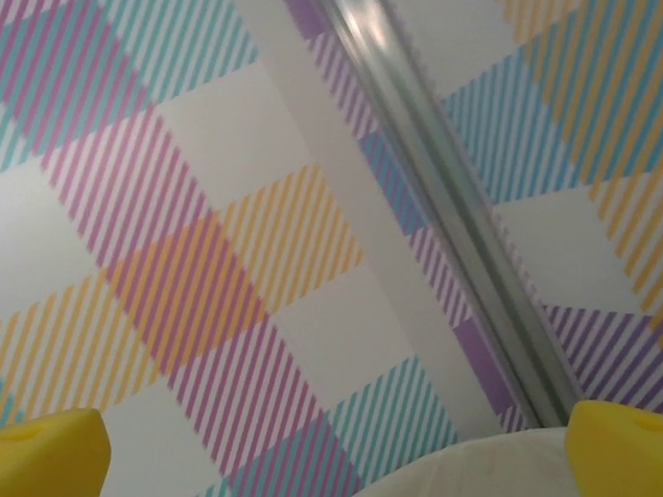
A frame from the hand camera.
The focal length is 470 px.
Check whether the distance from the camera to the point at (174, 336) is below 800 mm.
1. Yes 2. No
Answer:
1. Yes
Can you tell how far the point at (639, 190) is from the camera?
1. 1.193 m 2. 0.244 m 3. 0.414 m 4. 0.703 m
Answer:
2. 0.244 m
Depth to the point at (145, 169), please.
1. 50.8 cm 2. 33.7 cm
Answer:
2. 33.7 cm
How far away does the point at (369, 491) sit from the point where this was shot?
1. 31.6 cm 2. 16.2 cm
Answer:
1. 31.6 cm
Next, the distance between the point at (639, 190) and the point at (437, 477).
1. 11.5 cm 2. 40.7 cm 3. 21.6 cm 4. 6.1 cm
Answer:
3. 21.6 cm
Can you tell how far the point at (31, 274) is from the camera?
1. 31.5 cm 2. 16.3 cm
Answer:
1. 31.5 cm
